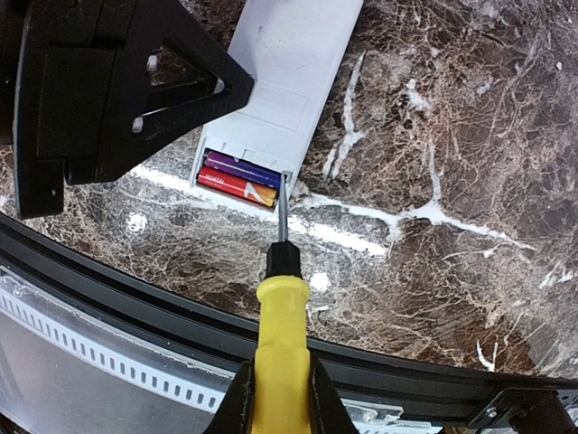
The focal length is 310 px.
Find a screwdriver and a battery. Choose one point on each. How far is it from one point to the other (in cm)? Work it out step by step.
Screwdriver: at (282, 356), depth ≈ 8.2 cm
Battery: at (244, 169), depth ≈ 15.8 cm
Offset across the image ≈ 6.7 cm
Depth offset = 15.8 − 8.2 = 7.6 cm
Total distance = √(offset across the image² + depth offset²) = √(6.7² + 7.6²) = 10.1 cm
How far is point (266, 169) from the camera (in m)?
0.160
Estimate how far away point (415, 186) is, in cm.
16.7
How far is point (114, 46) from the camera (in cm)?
6.6
